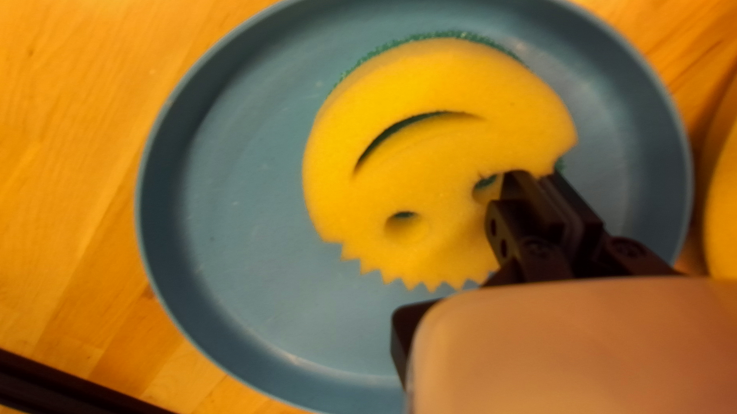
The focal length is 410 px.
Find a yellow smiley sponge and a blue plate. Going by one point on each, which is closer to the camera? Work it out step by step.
Yellow smiley sponge: pixel (441, 117), depth ≈ 14.0 cm
Blue plate: pixel (275, 306), depth ≈ 23.4 cm
Comparison: 14.0 < 23.4
Answer: yellow smiley sponge
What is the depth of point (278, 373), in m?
0.25
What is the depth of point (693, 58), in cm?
17.2
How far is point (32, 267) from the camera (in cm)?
21.9
